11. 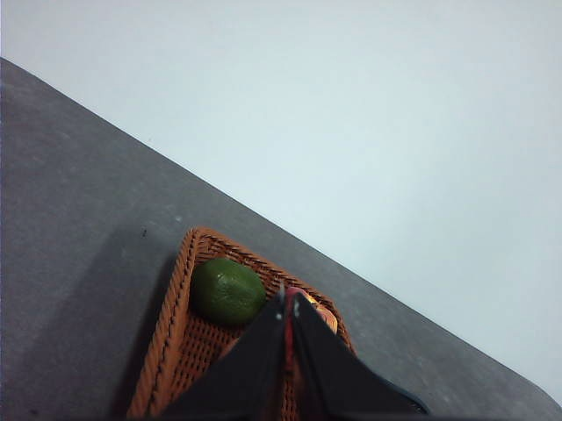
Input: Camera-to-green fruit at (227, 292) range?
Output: ~364 mm
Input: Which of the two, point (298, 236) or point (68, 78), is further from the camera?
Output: point (298, 236)
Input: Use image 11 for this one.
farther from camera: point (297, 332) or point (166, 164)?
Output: point (166, 164)
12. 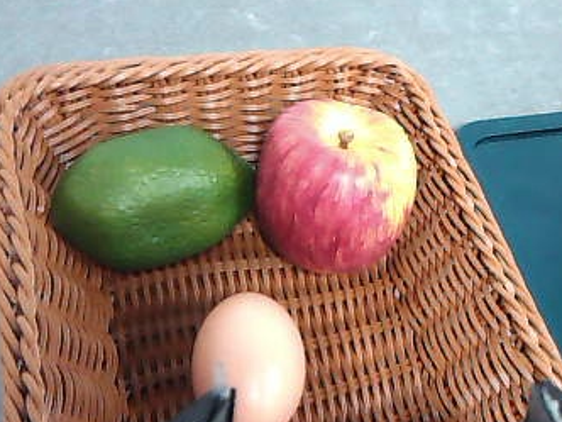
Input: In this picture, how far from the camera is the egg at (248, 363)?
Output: ~292 mm
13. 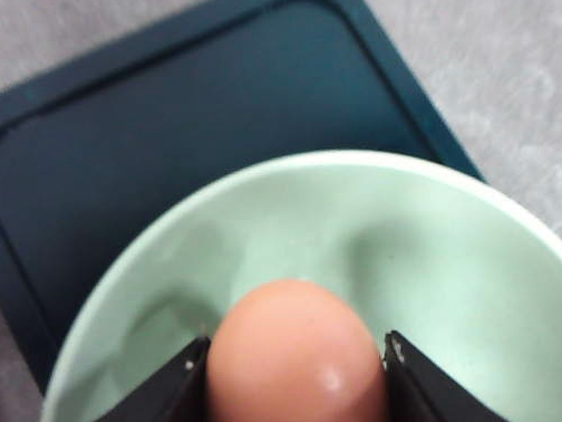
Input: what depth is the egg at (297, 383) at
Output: ~99 mm
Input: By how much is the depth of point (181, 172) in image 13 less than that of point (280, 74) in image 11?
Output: 507 mm
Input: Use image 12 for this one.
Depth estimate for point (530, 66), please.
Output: ~486 mm
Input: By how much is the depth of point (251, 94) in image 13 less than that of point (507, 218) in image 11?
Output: 662 mm
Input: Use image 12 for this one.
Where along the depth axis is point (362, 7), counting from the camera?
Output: ~500 mm
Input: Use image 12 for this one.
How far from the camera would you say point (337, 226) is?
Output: ~319 mm
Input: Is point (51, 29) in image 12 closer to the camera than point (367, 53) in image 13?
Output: no
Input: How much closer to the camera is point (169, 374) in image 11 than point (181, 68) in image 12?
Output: 112 mm
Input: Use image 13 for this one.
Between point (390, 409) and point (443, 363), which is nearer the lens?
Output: point (390, 409)
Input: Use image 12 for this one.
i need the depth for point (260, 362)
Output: ~292 mm
